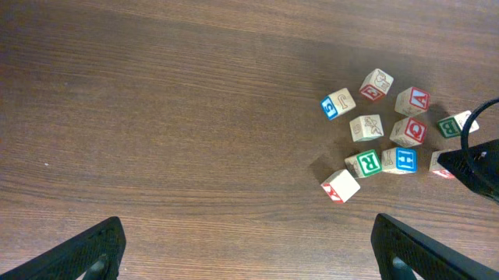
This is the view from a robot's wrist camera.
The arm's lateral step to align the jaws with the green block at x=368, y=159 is 15.5 cm to the right.
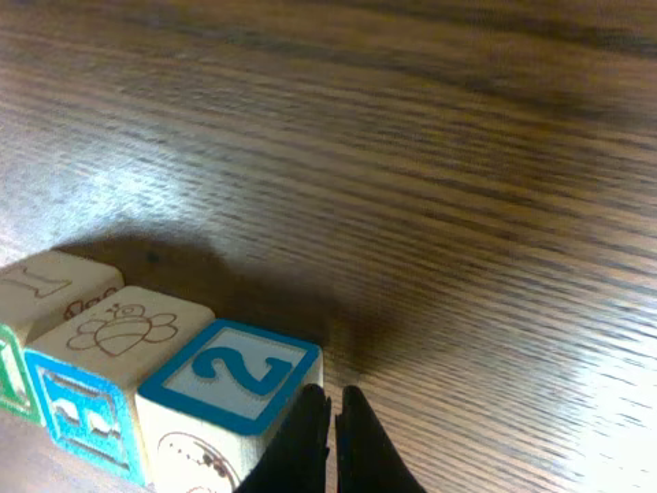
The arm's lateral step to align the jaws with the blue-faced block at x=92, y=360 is 4.9 cm to the left.
